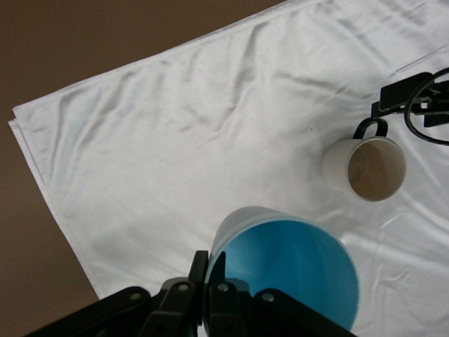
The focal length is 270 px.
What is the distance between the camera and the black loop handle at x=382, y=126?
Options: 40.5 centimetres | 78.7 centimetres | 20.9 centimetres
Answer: 40.5 centimetres
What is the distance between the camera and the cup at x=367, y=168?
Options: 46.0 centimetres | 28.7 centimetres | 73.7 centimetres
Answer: 46.0 centimetres
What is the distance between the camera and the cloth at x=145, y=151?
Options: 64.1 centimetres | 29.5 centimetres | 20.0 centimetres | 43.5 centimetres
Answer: 43.5 centimetres
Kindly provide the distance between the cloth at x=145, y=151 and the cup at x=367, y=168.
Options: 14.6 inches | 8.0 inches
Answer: 14.6 inches
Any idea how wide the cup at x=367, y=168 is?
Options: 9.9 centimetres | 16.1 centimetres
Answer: 9.9 centimetres
